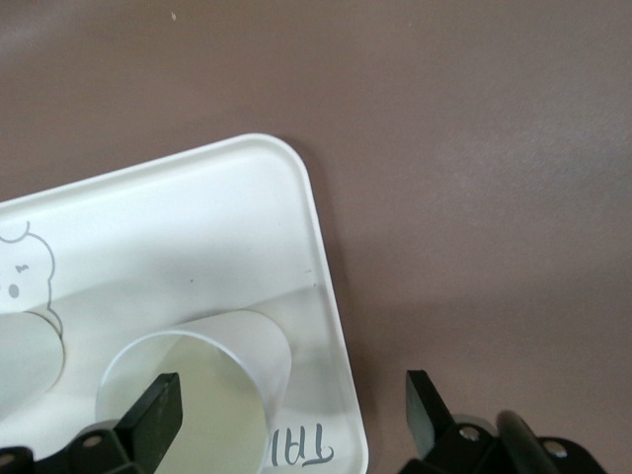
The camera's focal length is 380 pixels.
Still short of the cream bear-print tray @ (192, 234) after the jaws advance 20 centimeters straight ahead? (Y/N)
N
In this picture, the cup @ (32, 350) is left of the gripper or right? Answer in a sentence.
Relative to the end effector, the cup @ (32, 350) falls on the left.
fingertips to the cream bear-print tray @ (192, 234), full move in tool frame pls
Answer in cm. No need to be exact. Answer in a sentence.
It's 7 centimeters to the left, 5 centimeters up and 8 centimeters forward.
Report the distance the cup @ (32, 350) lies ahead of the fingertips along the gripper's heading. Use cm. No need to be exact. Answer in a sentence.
Moving straight along its axis, the tool tip reaches the level of the cup @ (32, 350) after 9 centimeters.
